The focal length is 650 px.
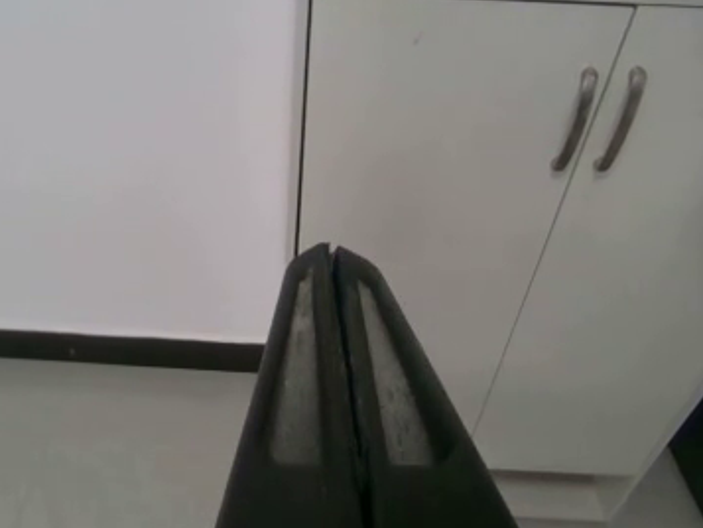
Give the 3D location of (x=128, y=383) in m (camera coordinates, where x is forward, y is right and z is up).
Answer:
(0.994, -0.353, -0.189)

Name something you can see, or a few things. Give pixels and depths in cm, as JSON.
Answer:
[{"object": "cabinet", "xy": [442, 168], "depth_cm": 53.1}]

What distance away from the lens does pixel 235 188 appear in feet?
2.723

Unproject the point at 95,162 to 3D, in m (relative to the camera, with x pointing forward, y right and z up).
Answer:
(0.797, -0.323, 0.128)

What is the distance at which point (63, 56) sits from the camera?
71.1cm

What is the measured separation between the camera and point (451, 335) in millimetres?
662

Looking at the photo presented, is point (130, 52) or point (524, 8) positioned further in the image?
point (130, 52)

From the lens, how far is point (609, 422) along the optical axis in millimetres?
763

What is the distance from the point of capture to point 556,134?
52.2cm

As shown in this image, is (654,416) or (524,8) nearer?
(524,8)

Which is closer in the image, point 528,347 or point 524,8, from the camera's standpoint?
point 524,8

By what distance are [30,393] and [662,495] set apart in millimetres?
952

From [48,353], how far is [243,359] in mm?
317

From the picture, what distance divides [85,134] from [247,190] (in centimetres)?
20.9

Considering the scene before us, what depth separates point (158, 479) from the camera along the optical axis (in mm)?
882

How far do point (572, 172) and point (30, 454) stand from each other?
2.631ft

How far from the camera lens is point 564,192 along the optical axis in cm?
55.8

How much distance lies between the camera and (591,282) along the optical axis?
624 mm
